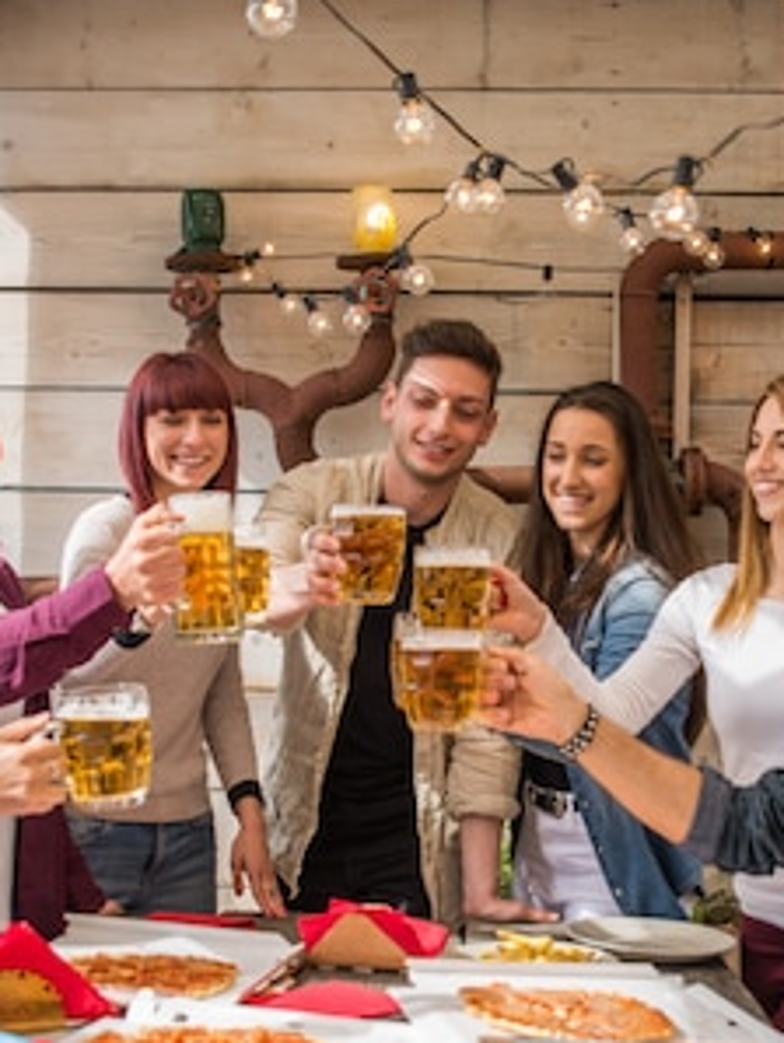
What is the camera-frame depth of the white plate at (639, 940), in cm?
262.3
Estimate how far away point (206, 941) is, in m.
2.47
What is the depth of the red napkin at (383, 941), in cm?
233.2
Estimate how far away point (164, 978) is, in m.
2.23
